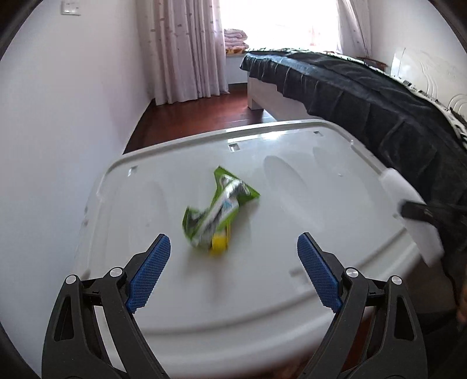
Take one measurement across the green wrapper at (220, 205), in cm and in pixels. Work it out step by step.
Real size ~ 11.5 cm
Edge pixels: (194, 247), (238, 177)
Apparent size = sqrt((238 - 194)**2 + (247 - 177)**2) = 83 px
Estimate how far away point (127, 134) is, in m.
1.024
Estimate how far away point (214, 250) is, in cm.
21.8
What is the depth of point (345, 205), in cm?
25.7
